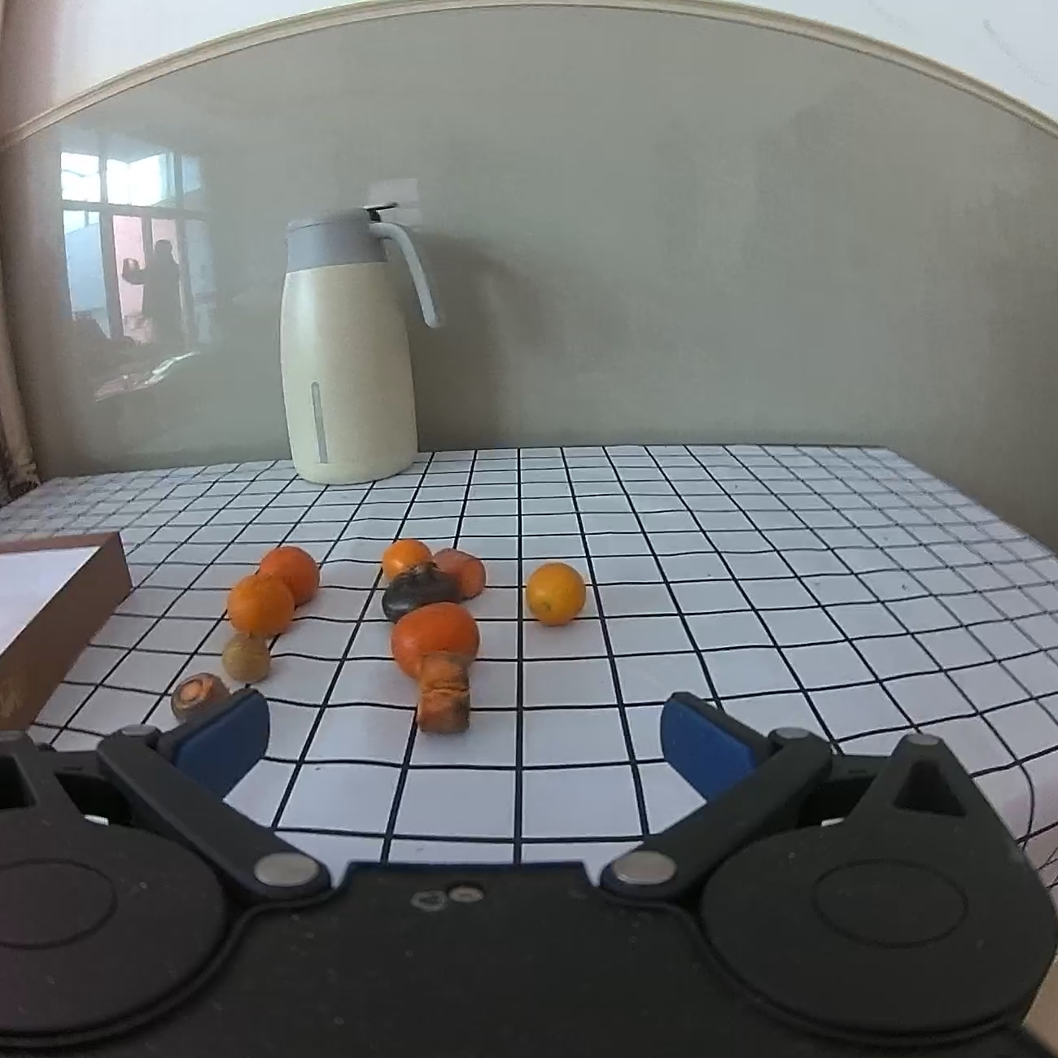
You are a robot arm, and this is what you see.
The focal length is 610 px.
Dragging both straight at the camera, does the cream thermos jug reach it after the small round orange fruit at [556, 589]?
yes
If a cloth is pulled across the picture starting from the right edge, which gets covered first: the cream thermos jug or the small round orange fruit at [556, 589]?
the small round orange fruit
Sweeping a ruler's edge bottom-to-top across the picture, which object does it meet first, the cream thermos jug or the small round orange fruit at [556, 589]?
the small round orange fruit
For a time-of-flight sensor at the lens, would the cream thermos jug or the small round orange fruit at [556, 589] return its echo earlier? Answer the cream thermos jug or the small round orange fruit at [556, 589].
the small round orange fruit
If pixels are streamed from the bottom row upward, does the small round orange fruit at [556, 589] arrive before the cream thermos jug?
yes
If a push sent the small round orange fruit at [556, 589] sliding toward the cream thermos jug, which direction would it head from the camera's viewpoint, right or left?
left
